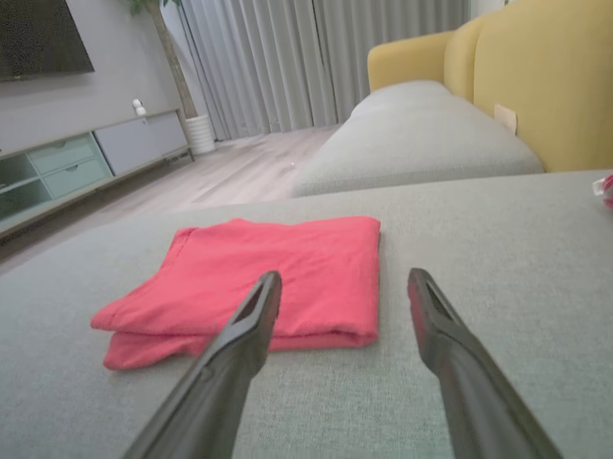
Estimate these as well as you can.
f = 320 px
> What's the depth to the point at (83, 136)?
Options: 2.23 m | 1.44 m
2.23 m
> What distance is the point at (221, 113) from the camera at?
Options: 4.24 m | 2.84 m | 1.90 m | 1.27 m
4.24 m
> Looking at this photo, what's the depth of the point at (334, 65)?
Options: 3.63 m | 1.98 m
3.63 m
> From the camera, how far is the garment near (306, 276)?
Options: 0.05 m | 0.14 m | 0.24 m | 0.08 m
0.24 m
